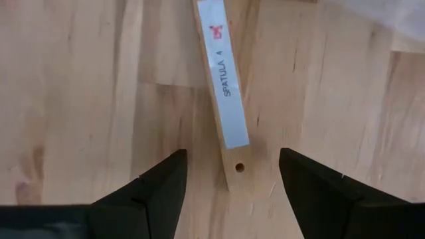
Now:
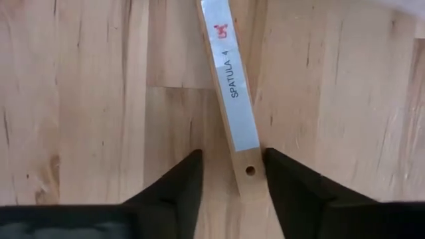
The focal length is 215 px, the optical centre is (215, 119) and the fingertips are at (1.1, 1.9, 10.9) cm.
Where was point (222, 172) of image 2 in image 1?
[210, 170]
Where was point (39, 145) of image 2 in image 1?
[24, 139]
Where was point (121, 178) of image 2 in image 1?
[107, 173]
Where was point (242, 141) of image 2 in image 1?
[233, 139]
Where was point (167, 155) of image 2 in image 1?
[156, 152]
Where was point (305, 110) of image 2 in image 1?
[289, 113]
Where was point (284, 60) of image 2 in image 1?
[272, 66]
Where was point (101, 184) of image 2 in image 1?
[86, 178]
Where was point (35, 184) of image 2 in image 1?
[17, 177]
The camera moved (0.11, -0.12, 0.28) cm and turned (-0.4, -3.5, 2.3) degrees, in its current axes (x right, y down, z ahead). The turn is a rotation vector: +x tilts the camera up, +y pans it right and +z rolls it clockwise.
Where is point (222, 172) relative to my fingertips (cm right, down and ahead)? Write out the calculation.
Match in image 1: (210, 170)
Lens distortion: small
Without the rotation = (210, 170) rotated by (0.4, 3.5, -2.3) degrees = (225, 168)
Parallax in y = 168 - 172 = -4 px, too small to triangulate
Estimated depth ~ 10.3 cm
Right of the camera = (x - centre x) * depth / focal length = (222 - 215) * 10.3 / 215 = 0.3 cm
Down from the camera = (y - centre y) * depth / focal length = (172 - 119) * 10.3 / 215 = 2.5 cm
Offset = (right, down, depth) - fingertips = (0.3, 2.5, 10.3) - (1.1, 1.9, 10.9) = (-0.8, 0.6, -0.6) cm
Between the fingers? yes
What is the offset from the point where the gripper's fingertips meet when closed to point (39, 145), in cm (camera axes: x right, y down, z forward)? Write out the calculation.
Match in image 1: (24, 139)
Lens distortion: small
Without the rotation = (24, 139) rotated by (0.4, 3.5, -2.3) degrees = (47, 144)
Parallax in x = 47 - 39 = 8 px, too small to triangulate
Estimated depth ~ 10.0 cm
Right of the camera = (x - centre x) * depth / focal length = (39 - 215) * 10.0 / 215 = -8.2 cm
Down from the camera = (y - centre y) * depth / focal length = (145 - 119) * 10.0 / 215 = 1.2 cm
Offset = (right, down, depth) - fingertips = (-8.2, 1.2, 10.0) - (1.1, 1.9, 10.9) = (-9.3, -0.7, -0.9) cm
Between the fingers? no
